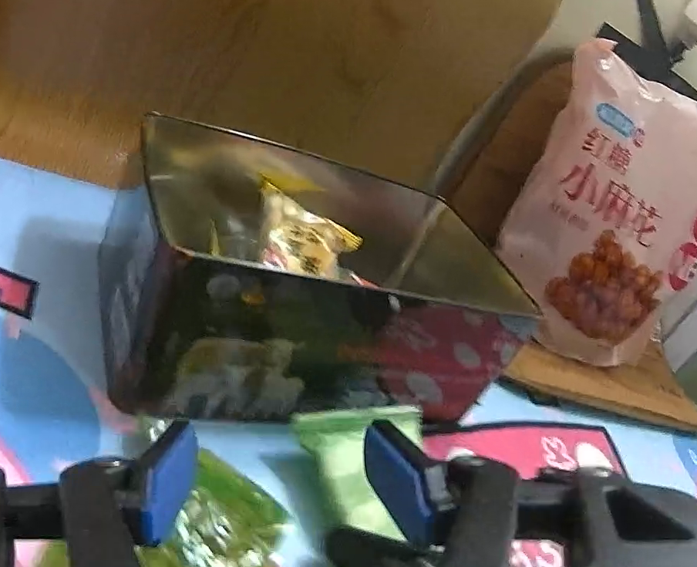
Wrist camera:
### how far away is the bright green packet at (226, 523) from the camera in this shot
About 19.1 cm

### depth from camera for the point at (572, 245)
About 41.5 cm

